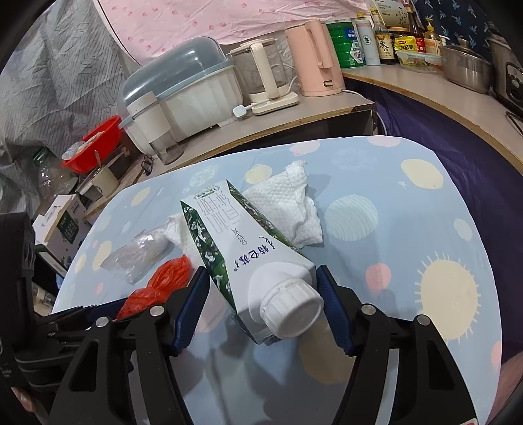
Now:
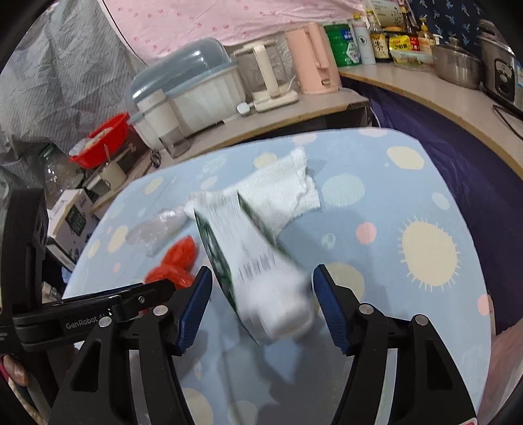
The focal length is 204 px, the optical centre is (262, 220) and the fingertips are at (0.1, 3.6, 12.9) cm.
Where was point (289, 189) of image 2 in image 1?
[285, 216]
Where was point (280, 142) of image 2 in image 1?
[277, 152]
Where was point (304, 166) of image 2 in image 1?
[302, 186]
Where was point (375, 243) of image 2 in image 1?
[389, 288]
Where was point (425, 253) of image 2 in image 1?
[445, 300]
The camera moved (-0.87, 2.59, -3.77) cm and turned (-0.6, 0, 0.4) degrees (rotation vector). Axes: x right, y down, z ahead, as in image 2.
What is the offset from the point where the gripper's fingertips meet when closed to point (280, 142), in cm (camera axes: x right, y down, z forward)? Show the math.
Match in image 1: (277, 152)
Lens distortion: small
Corrected for the turn = (277, 152) rotated by (0.6, 0, -0.4) degrees = (277, 150)
Parallax in y = 150 - 142 = 8 px, too small to triangulate
Depth ≈ 30.4 cm
Right of the camera ≈ 2.8 cm
Down from the camera ≈ -12.2 cm
From the fingertips = (right, down, depth) - fingertips = (2.8, -12.2, 30.4) - (0.1, 3.6, 12.9) = (2.7, -15.8, 17.5) cm
Would the fingertips close on that exact spot? no
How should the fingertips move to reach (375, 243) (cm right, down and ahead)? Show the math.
Match in image 1: (389, 288)
Lens distortion: too large to triangulate
Depth ≈ 15.1 cm
Right of the camera ≈ 9.5 cm
Down from the camera ≈ 2.0 cm
From the fingertips = (right, down, depth) - fingertips = (9.5, 2.0, 15.1) - (0.1, 3.6, 12.9) = (9.4, -1.6, 2.2) cm
Would the fingertips close on that exact spot? no
